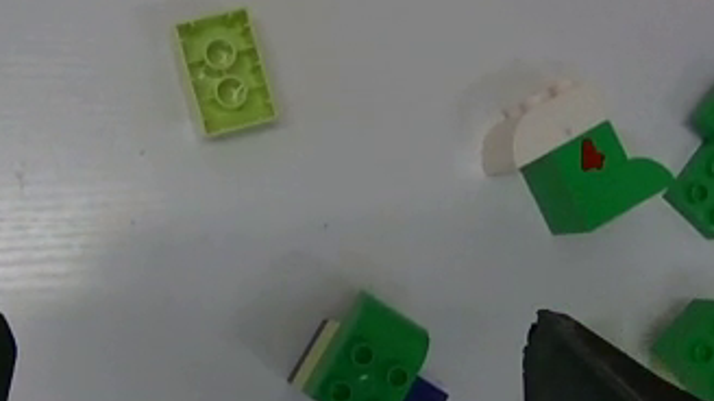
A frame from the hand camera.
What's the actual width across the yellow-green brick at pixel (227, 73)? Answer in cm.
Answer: 3.2cm
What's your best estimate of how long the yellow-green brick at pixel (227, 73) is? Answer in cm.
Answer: 4.9cm
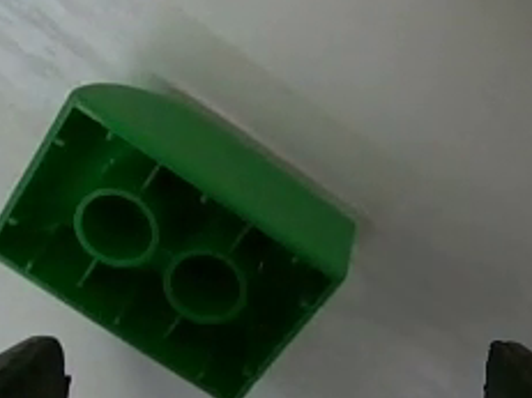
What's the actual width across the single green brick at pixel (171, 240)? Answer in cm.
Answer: 4.7cm
